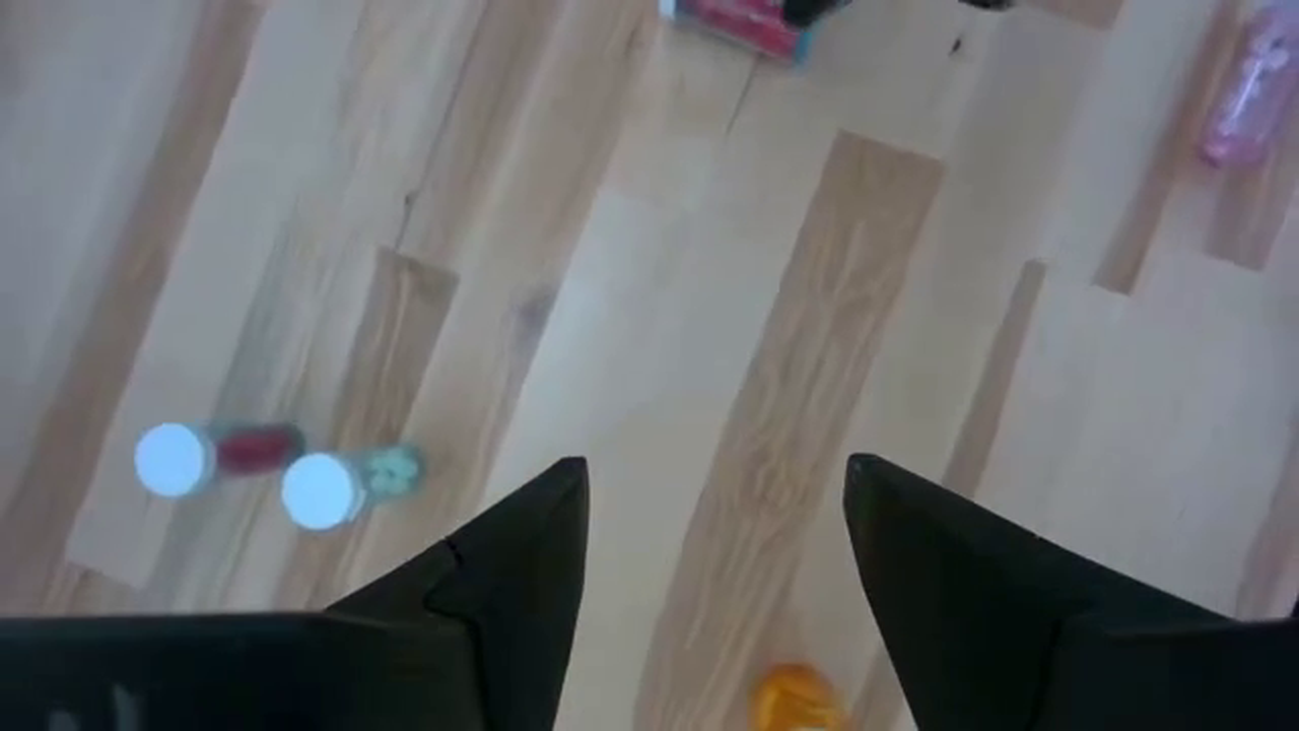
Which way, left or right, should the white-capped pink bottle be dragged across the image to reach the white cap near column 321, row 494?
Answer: left
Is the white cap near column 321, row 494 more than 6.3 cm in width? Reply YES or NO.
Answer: NO
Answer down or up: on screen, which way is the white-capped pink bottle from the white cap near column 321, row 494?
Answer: up
